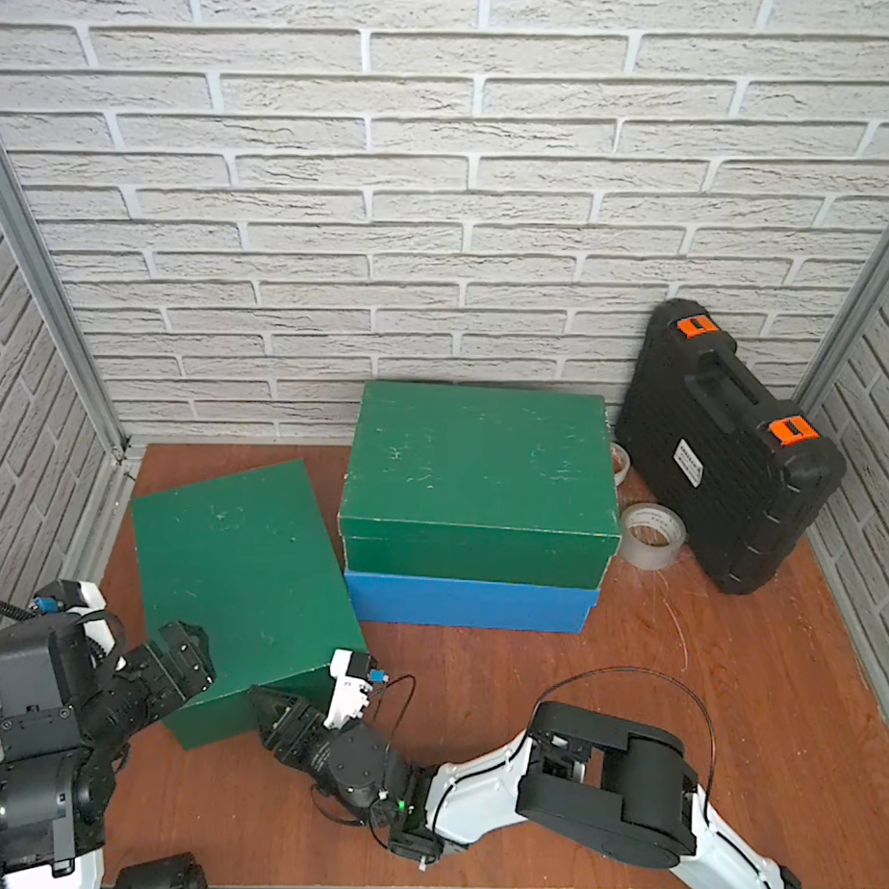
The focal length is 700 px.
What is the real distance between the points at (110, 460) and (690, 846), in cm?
111.8
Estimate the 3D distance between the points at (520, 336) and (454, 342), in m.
0.105
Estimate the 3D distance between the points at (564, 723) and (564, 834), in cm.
8.2
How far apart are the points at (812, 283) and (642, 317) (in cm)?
24.5
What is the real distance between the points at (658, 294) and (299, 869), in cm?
92.9
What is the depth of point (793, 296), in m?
1.055
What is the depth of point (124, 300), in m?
1.058
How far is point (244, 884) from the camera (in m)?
0.796
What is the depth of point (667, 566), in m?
1.074
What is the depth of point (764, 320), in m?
1.090
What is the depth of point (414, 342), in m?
1.122
